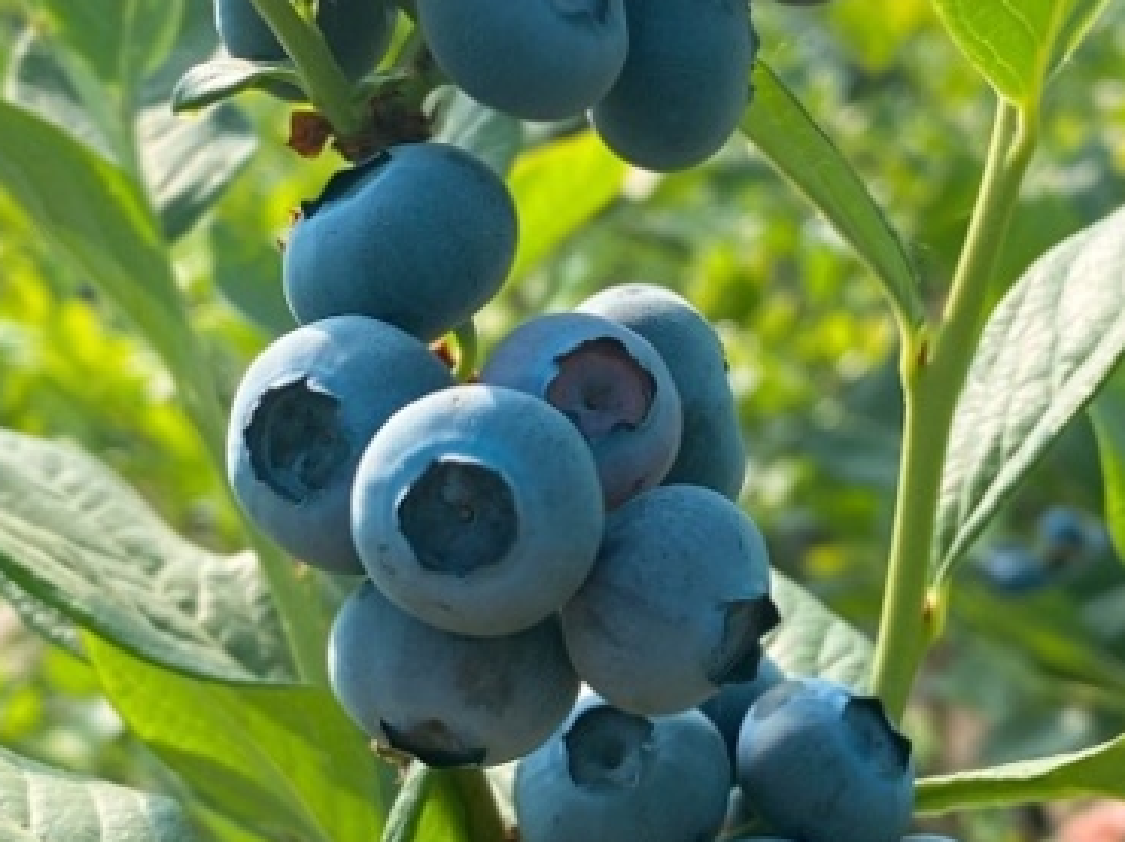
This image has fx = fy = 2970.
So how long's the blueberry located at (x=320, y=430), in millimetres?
About 16 millimetres.
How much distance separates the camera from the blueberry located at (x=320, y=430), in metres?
I'd say 0.196 metres.
